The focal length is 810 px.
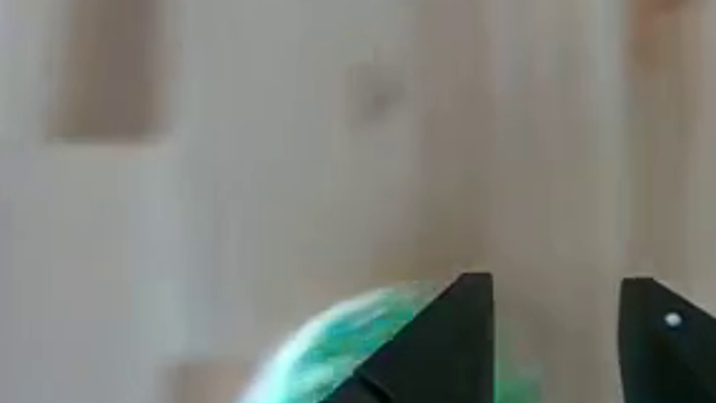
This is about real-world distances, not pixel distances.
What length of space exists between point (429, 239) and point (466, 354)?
0.08 metres

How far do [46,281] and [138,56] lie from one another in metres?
0.04

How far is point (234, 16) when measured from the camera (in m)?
0.16

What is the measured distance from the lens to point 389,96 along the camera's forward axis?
0.16 meters

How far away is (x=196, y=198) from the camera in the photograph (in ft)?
0.52

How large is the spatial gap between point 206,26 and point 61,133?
0.107 feet

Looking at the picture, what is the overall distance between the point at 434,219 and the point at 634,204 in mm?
42

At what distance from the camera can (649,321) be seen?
0.288 ft

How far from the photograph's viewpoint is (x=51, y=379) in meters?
0.15

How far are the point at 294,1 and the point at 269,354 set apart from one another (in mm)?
67

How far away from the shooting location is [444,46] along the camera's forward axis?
16.1cm

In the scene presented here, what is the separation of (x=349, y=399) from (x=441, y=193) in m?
0.09

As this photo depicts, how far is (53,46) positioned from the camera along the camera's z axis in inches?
6.27

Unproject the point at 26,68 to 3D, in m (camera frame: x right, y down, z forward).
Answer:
(-0.059, -0.024, 0.159)

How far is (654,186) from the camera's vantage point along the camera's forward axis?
0.16 meters

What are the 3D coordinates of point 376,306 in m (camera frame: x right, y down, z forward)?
(0.004, 0.019, 0.151)

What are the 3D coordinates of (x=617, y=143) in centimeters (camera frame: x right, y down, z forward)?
(5.4, -1.2, 16.2)

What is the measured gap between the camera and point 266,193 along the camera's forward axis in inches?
6.24
